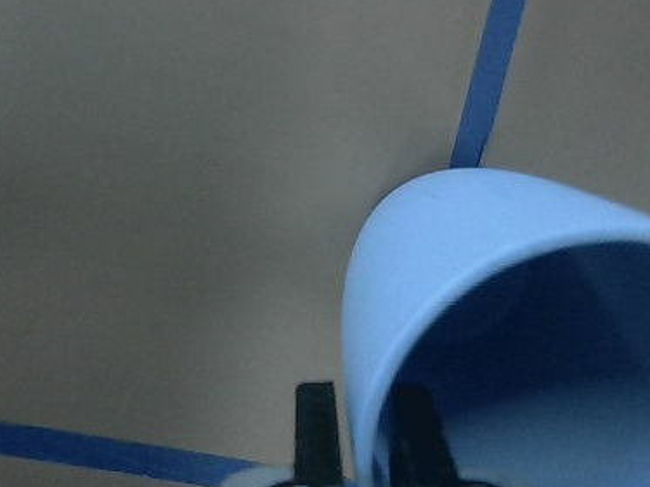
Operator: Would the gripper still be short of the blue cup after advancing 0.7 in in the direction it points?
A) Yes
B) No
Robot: A)
